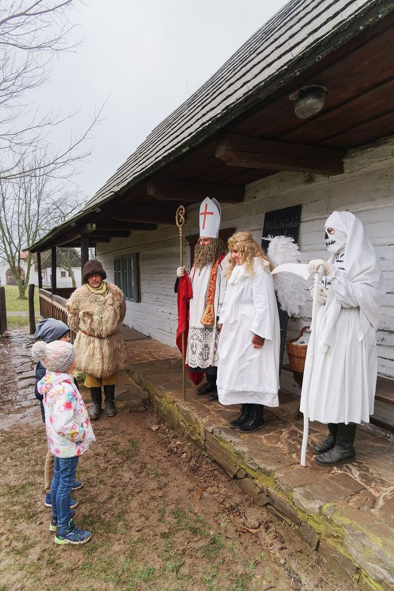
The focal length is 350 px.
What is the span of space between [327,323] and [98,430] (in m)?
2.99

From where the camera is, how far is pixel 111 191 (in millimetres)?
5164

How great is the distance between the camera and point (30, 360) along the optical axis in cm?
757

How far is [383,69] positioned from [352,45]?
33 centimetres

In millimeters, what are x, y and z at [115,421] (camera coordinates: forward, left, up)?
(4375, 1022, -1571)

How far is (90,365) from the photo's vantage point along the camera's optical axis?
406 cm

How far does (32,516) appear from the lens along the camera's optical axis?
2.72 meters

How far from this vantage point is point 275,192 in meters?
4.33

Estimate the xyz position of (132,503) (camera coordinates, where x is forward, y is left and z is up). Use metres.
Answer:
(2.87, 0.53, -1.71)

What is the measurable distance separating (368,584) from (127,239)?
9.22 m

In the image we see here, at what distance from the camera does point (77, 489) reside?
10.0 ft

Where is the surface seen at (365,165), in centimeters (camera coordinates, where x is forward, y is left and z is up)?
(324, -157, 121)

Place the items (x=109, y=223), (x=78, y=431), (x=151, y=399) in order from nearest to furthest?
(x=78, y=431)
(x=151, y=399)
(x=109, y=223)

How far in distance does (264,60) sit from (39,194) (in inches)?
878

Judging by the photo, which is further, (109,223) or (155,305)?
(155,305)

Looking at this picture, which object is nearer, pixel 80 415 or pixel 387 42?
pixel 387 42

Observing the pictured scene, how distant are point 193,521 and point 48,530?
1069 millimetres

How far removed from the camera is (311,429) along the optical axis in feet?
10.6

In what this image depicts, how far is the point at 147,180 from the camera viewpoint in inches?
160

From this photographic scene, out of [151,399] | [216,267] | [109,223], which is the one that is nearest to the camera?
[216,267]

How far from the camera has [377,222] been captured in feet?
10.3

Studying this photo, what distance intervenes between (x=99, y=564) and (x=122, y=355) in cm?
228
